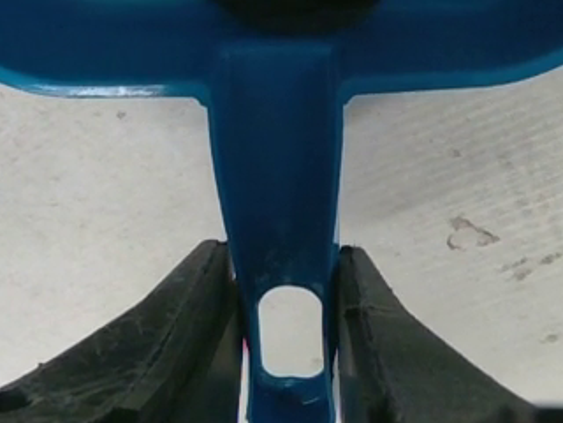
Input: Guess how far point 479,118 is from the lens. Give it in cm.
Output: around 16.9 centimetres
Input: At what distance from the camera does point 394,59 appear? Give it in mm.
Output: around 117 millimetres
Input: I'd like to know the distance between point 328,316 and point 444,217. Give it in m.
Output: around 0.067 metres
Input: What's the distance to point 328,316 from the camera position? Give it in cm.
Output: around 13.6 centimetres
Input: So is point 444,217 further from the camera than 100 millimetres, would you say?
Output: yes
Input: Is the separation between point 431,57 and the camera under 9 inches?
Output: yes
